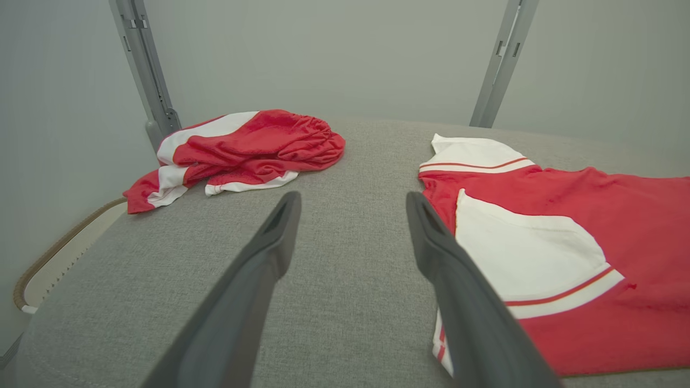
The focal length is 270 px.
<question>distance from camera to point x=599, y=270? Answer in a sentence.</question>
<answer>Along the camera's viewing axis, point x=599, y=270 is 0.221 meters out.</answer>
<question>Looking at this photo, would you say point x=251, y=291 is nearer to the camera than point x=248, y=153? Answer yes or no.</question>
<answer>yes</answer>
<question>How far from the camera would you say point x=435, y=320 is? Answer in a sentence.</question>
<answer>The camera sees point x=435, y=320 at a depth of 0.204 meters.</answer>
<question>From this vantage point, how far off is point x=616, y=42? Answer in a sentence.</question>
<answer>The estimated depth of point x=616, y=42 from the camera is 0.651 meters.</answer>
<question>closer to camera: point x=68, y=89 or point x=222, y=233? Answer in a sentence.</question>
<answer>Weighing point x=68, y=89 against point x=222, y=233 for camera distance, the nearer is point x=222, y=233.</answer>
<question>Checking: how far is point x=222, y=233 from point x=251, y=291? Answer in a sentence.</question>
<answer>distance from point x=222, y=233 to point x=251, y=291 is roughly 0.214 meters</answer>
